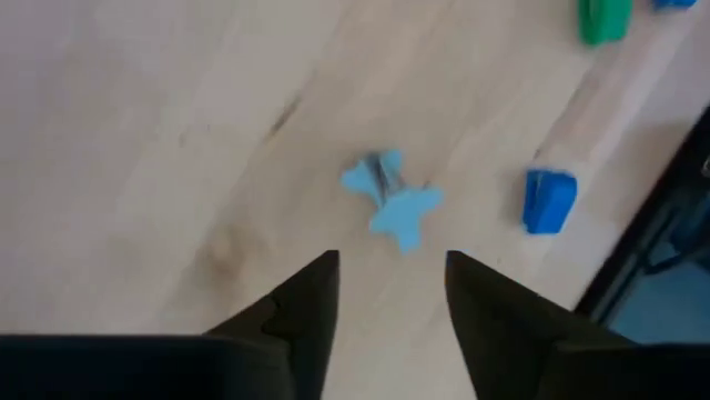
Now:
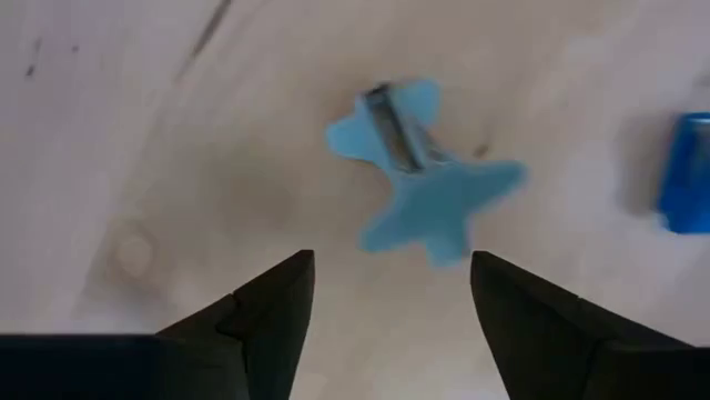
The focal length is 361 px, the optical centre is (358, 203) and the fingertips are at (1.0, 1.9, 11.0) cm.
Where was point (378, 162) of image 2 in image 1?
[371, 192]
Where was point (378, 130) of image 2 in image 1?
[371, 176]
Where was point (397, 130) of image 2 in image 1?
[382, 176]
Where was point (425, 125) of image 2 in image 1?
[396, 171]
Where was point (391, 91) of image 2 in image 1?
[379, 157]
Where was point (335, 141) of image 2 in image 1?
[347, 181]
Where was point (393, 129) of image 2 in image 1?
[380, 175]
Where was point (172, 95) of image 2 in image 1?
[256, 155]
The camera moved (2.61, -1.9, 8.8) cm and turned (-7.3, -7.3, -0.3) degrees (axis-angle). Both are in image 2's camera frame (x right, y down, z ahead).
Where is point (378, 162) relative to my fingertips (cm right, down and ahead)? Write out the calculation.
Match in image 1: (371, 192)
Lens distortion: small
With the camera's turn undone = (371, 192) rotated by (7.3, 7.3, 0.3) degrees = (418, 145)
Disparity in x = 418 − 378 = 40 px
Pixels from centre = 418 − 358 = 60 px
Depth = (focal length × move right − pixels from centre × move ahead) / disparity = (361 × 2.61 − 60 × 8.8) / 40 = (942.21 − 528) / 40 = 414.21 / 40 = 10.4 cm
Right of the camera = (x − centre x) × depth / focal length = (378 − 358) × 10.4 / 361 = 0.6 cm
Down from the camera = (y − centre y) × depth / focal length = (162 − 203) × 10.4 / 361 = -1.2 cm
From the fingertips = (right, down, depth) − fingertips = (0.6, -1.2, 10.4) − (1.0, 1.9, 11.0) = (-0.4, -3.1, -0.6) cm
Between the fingers? no
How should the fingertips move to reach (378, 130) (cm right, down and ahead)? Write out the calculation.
Match in image 1: (371, 176)
Lens distortion: small
With the camera's turn undone = (371, 176) rotated by (7.3, 7.3, 0.3) degrees = (419, 129)
Disparity in x = 419 − 378 = 41 px
Pixels from centre = 419 − 358 = 61 px
Depth = (focal length × move right − pixels from centre × move ahead) / disparity = (361 × 2.61 − 61 × 8.8) / 41 = (942.21 − 536.8) / 41 = 405.41 / 41 = 9.9 cm
Right of the camera = (x − centre x) × depth / focal length = (378 − 358) × 9.9 / 361 = 0.5 cm
Down from the camera = (y − centre y) × depth / focal length = (130 − 203) × 9.9 / 361 = -2.0 cm
From the fingertips = (right, down, depth) − fingertips = (0.5, -2.0, 9.9) − (1.0, 1.9, 11.0) = (-0.5, -3.9, -1.1) cm
Between the fingers? no
